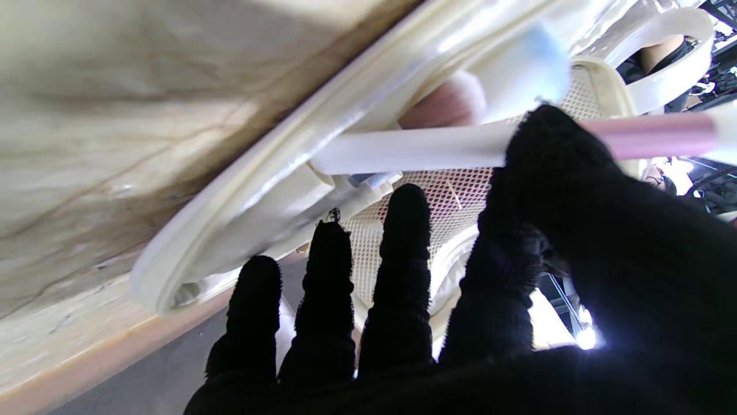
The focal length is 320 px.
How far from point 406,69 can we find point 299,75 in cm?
2.7

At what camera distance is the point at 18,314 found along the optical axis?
0.120m

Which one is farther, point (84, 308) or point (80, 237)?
point (84, 308)

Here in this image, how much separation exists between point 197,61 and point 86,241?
78 mm

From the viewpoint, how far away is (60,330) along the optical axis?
178mm

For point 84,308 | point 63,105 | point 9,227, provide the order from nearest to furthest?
point 63,105
point 9,227
point 84,308

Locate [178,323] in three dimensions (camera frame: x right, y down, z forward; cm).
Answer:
(-22.5, 13.8, 37.0)

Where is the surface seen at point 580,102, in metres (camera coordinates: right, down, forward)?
(0.130, -0.064, 0.193)

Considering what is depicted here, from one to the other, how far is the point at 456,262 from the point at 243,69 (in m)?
0.211

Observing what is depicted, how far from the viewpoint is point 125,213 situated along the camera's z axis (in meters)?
0.091

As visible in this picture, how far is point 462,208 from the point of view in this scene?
0.209 m

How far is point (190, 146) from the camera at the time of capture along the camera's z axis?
77mm

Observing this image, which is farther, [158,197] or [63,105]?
[158,197]

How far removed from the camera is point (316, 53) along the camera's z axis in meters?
0.069

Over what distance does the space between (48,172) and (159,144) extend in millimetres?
20

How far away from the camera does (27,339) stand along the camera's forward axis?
159mm

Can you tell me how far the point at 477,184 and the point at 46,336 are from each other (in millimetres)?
268

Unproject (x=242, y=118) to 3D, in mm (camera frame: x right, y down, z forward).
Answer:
(-31, -22, 78)

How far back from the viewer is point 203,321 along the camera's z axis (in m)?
0.403

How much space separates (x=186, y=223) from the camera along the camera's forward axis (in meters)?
0.098

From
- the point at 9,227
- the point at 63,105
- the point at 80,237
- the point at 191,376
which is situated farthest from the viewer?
the point at 191,376

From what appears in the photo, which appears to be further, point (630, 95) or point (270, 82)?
point (630, 95)

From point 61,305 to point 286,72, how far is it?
0.507ft
